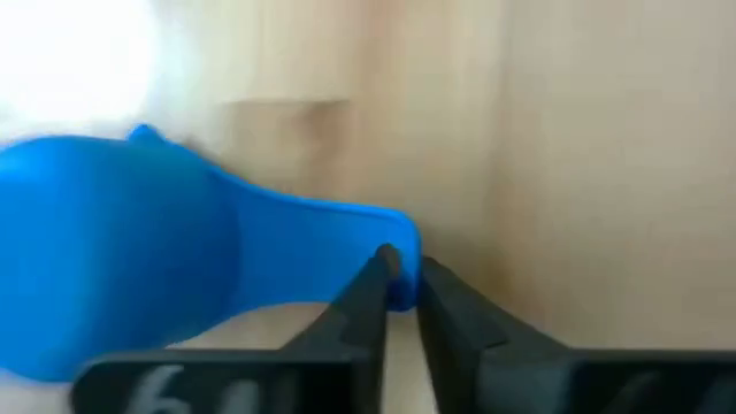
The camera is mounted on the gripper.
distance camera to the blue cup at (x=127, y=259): 9 cm.
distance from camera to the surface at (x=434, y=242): 11 cm.
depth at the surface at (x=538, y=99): 10 cm.
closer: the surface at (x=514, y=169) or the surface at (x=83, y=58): The surface at (x=514, y=169).
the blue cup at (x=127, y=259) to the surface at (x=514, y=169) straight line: 10 cm.
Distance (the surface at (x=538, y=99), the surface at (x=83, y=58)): 17 cm.
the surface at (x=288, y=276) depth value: 12 cm.
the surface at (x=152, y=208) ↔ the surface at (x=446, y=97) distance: 8 cm.
